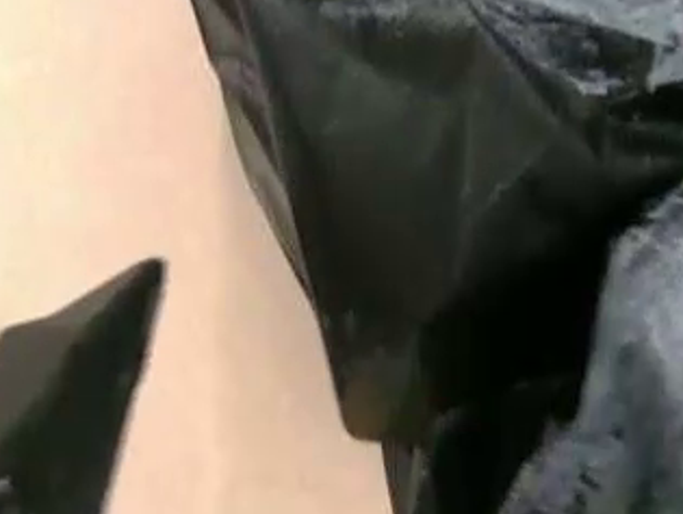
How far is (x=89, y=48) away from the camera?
0.213m

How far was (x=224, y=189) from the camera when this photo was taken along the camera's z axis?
9.22 inches

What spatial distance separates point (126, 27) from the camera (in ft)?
0.696

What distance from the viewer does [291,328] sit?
25.9 centimetres

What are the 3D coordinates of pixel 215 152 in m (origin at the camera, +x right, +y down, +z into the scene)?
(-0.041, -0.025, 0.229)

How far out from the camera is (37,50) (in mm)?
211

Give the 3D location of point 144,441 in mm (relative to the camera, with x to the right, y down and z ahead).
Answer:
(-75, 53, 265)

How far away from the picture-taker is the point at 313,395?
10.63 inches

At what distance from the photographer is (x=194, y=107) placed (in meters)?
0.223

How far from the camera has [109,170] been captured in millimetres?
226

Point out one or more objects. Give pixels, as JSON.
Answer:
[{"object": "bag", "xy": [586, 272]}]
